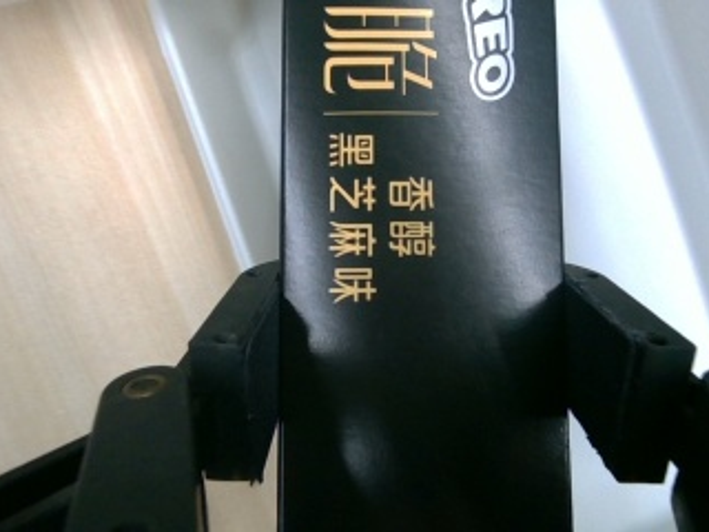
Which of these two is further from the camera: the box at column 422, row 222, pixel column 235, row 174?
Pixel column 235, row 174.
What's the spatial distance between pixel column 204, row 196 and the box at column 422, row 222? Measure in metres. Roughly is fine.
0.12 metres.
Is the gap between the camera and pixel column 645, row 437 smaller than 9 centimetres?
Yes.
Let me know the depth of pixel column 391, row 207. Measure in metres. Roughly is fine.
0.09 metres.
